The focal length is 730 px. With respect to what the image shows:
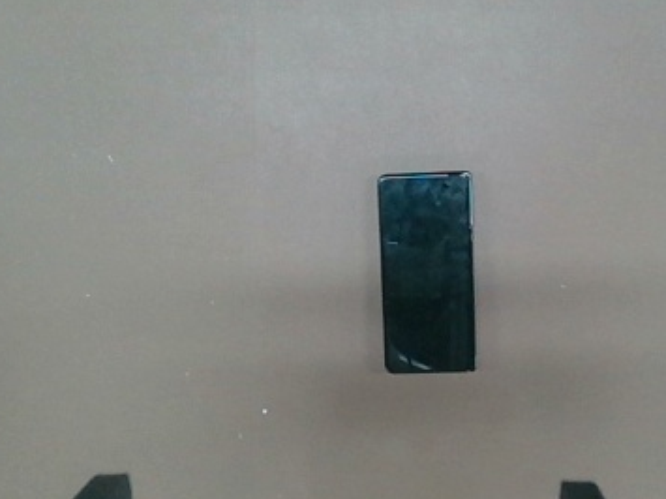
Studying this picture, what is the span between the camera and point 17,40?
0.58 metres

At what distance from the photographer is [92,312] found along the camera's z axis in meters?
0.60

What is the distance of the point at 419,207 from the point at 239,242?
14.5 cm

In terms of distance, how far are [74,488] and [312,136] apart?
0.35m

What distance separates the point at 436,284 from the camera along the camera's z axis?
55.9 centimetres

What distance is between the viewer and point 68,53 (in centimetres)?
57.5

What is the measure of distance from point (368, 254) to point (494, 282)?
10.1 cm

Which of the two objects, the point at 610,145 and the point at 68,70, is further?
the point at 68,70

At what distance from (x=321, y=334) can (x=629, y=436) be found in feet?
0.86

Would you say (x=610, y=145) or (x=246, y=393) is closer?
(x=610, y=145)

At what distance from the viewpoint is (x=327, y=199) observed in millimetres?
570

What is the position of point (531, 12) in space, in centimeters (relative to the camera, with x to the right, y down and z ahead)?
(15.1, -18.0, 53.4)

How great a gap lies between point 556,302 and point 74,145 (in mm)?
398

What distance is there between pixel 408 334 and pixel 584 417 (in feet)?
0.52

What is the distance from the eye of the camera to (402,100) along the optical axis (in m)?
0.55

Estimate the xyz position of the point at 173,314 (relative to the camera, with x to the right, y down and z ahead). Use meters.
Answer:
(-0.126, 0.051, 0.595)

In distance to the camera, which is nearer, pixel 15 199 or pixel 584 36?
pixel 584 36

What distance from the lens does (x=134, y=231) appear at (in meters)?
0.59

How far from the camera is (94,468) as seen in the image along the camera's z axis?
2.034 feet

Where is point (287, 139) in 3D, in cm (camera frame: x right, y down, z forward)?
(-3.4, -8.5, 56.7)

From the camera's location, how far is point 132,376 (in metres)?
0.60
